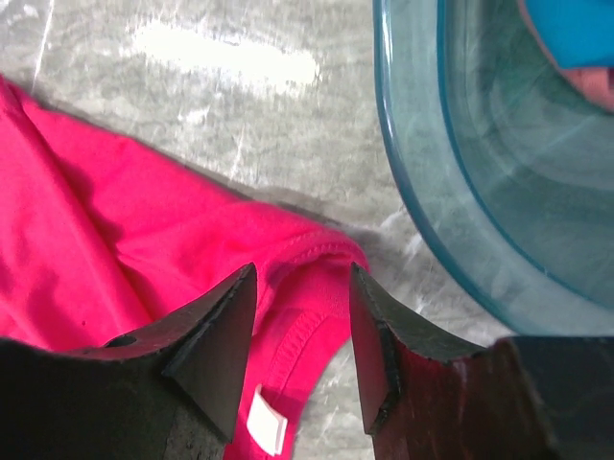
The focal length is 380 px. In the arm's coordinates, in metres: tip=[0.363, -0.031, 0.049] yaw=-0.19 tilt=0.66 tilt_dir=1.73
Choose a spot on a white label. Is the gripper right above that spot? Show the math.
White label: at (267, 424)
Where the gripper would land: (309, 264)
Offset right in the image ≈ -0.026 m
Offset up in the image ≈ -0.096 m
Image right, in the arm's axes = (cos(yaw), sin(yaw)) = (cos(-0.19), sin(-0.19)) = (0.982, -0.189)
Image up, in the arm's axes = (-sin(yaw), cos(yaw)) = (0.189, 0.982)
Move = offset right × image right + offset up × image up = -0.026 × (0.982, -0.189) + (-0.096) × (0.189, 0.982) = (-0.044, -0.089) m
New position = tip + move = (0.363, -0.031) + (-0.044, -0.089) = (0.319, -0.120) m
Distance to move = √((-0.044)² + (-0.089)²) = 0.099 m
Lined up (within 0.02 m)? 0.099 ≥ 0.02, so no
